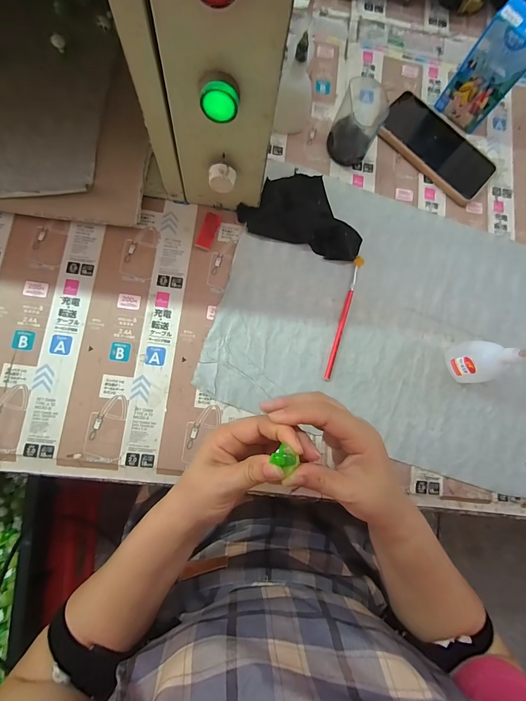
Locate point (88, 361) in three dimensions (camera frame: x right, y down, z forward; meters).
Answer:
(-0.181, 0.012, 0.332)

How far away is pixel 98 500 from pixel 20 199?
1.617 ft

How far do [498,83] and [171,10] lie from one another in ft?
1.286

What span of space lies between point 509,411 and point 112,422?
440 millimetres

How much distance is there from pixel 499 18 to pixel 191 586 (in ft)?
2.215

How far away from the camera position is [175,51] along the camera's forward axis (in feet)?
0.711

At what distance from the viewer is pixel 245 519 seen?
0.413 metres

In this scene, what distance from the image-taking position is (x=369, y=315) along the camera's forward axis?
14.68 inches

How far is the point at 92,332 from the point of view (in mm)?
340

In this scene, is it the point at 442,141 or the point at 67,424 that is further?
the point at 442,141

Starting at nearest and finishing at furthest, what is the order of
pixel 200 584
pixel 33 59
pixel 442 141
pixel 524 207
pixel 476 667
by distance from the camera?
pixel 476 667
pixel 200 584
pixel 33 59
pixel 524 207
pixel 442 141

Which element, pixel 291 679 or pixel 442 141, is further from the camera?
pixel 442 141

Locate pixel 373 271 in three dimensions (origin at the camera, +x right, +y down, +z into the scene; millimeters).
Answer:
(131, -94, 382)

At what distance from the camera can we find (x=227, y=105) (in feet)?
0.774

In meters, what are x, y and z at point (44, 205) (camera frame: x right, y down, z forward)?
(-0.229, -0.152, 0.337)

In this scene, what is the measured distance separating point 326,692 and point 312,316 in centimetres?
29.8

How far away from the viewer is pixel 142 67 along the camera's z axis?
0.228 m

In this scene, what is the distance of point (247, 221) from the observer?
0.371 meters

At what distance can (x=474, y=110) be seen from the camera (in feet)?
1.343

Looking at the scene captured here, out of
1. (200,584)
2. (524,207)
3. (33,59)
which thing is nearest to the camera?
(200,584)

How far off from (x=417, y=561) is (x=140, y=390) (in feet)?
0.965

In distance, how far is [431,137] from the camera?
474 millimetres

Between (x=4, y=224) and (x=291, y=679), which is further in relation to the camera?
(x=4, y=224)
